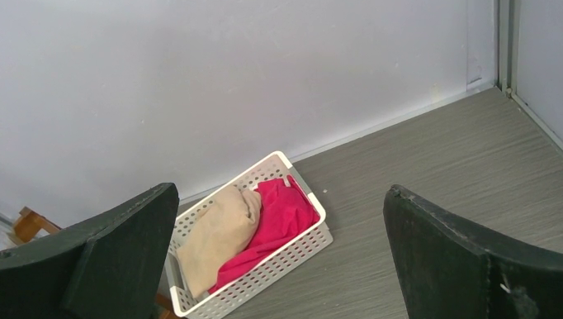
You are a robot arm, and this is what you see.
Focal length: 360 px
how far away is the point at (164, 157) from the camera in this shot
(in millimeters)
It's 803mm away.
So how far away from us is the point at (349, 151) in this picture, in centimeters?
Estimated at 76.3cm.
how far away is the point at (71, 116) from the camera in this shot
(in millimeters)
I'd say 705mm.
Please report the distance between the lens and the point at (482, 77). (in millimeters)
I'd say 727mm.
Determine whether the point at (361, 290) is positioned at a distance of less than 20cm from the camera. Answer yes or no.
No.
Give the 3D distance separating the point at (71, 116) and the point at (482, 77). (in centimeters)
~83.8cm
